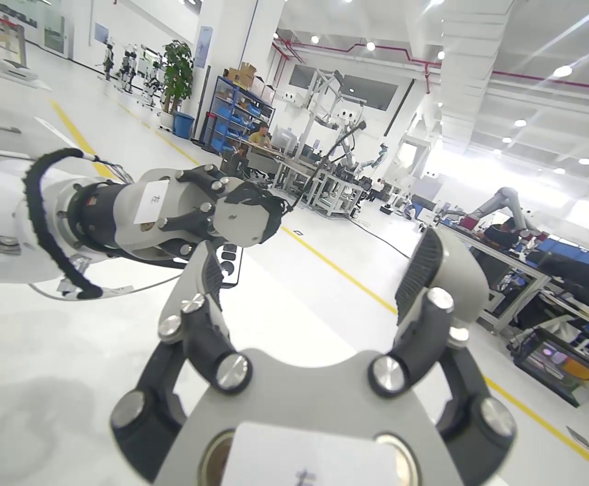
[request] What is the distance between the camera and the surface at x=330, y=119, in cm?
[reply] Somewhere near 470.3 centimetres.
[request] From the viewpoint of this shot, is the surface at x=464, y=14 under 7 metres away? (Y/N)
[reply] Y.
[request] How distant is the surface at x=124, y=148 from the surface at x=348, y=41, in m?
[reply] approx 5.990 metres
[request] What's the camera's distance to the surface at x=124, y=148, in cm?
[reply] I'd say 280.6 centimetres.
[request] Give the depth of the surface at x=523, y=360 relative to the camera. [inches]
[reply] It's about 80.0 inches away.
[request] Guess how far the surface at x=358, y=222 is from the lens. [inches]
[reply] Roughly 192.3 inches.
